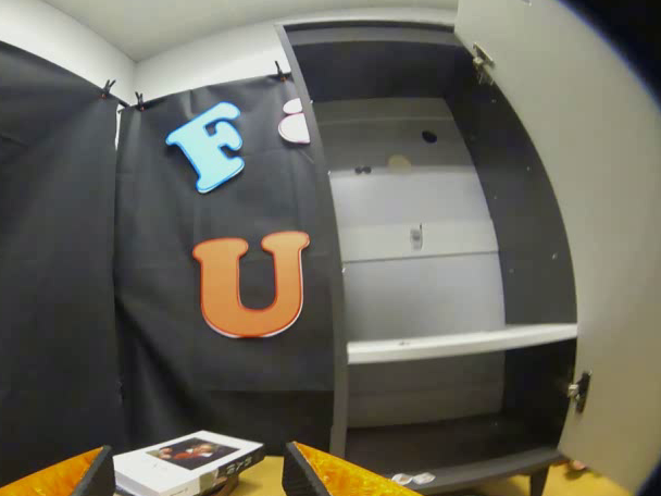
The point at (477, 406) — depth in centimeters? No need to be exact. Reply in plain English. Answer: Its depth is about 60 centimetres.
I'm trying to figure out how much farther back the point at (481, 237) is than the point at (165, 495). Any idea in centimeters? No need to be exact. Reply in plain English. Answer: Roughly 37 centimetres farther from the camera.
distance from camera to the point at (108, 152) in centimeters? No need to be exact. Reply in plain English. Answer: 92 centimetres, roughly.
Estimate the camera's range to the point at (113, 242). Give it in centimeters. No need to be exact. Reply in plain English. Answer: I'd say 89 centimetres.
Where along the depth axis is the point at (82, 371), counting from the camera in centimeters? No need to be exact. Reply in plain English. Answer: Depth: 66 centimetres.
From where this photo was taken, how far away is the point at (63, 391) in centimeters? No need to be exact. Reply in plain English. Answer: It's 60 centimetres away.
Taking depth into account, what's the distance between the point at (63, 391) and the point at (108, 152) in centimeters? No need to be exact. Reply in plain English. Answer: It comes to 85 centimetres.
